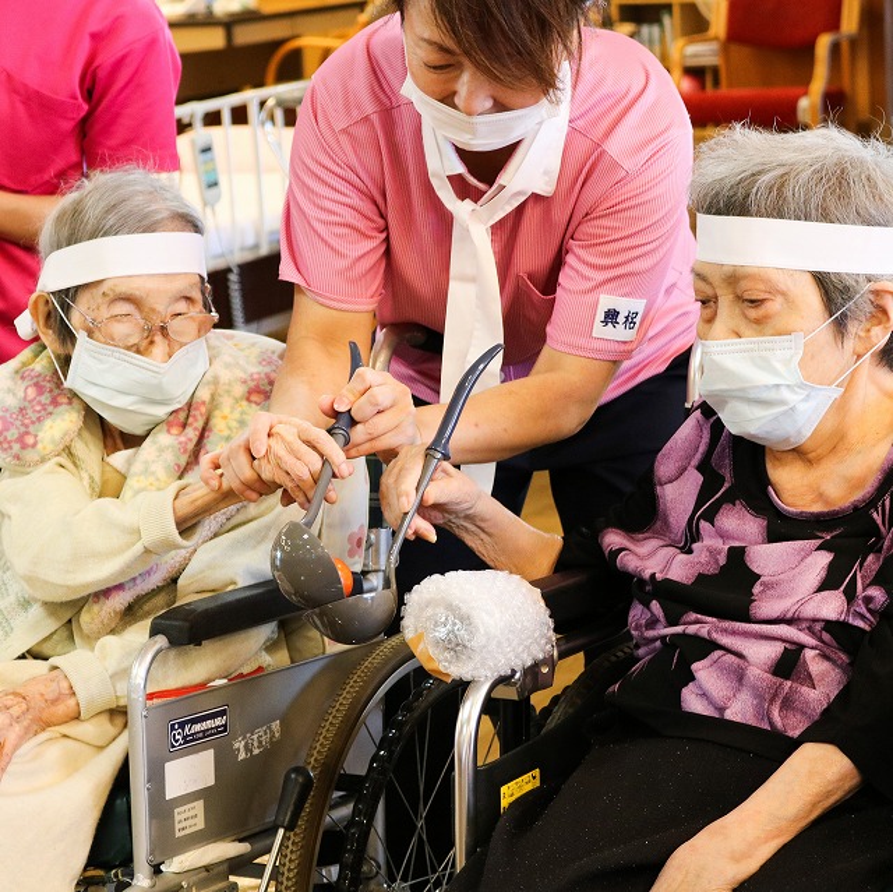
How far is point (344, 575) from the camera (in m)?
1.622
